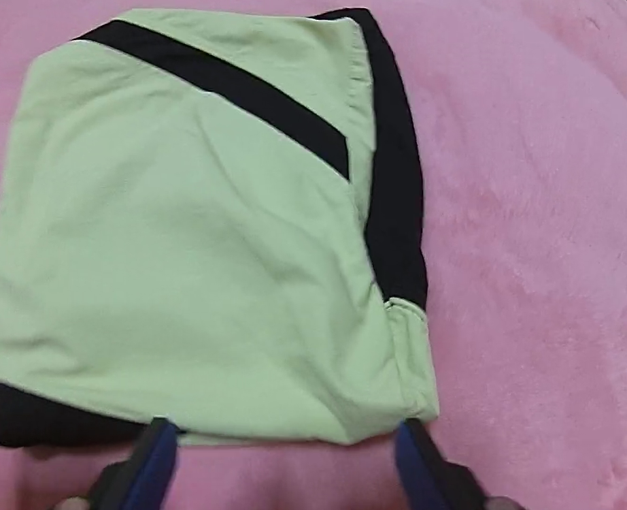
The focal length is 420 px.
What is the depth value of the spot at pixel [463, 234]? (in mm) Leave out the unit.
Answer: 230
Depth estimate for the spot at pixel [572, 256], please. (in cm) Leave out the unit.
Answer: 22.0
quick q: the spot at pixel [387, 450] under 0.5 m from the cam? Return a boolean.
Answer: True
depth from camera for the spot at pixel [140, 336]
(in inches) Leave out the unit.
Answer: 8.8
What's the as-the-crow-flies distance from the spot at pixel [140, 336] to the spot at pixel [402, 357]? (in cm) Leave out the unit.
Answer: 14.8
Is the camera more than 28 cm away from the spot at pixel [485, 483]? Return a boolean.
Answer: False
